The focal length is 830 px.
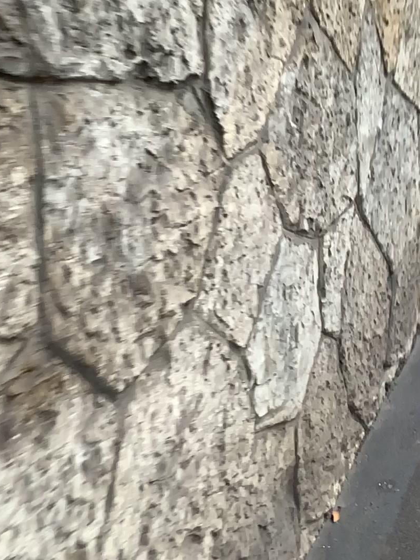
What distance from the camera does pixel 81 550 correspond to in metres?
1.15

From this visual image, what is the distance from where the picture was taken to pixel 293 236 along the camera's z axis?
1770mm

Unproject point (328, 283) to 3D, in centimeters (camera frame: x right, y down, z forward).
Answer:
(28, 1, 199)

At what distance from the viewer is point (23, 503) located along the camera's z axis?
3.37ft

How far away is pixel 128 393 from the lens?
4.00 feet

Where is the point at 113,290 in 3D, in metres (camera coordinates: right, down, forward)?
(-0.13, 0.02, 1.16)

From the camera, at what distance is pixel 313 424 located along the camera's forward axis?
1.97m

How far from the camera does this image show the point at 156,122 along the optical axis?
1236 mm

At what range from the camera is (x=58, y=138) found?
102cm

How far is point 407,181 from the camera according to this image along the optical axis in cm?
254

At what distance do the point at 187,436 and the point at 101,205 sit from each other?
47 cm

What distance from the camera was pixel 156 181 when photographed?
4.10 feet

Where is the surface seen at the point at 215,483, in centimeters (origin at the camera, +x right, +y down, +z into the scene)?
(1, 35, 152)

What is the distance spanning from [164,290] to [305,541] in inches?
36.6
